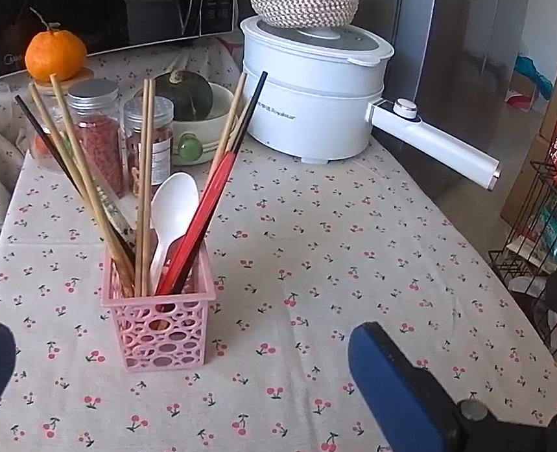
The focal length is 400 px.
> Please identify which of the point at x=56, y=232 and the point at x=180, y=109 is nearest the camera.
The point at x=56, y=232.
> How much deeper does the point at x=118, y=48 sit in the image than the point at x=40, y=419 in centimeters?
32.4 cm.
> the depth at the point at x=43, y=288 in centimeters?
34.5 cm.
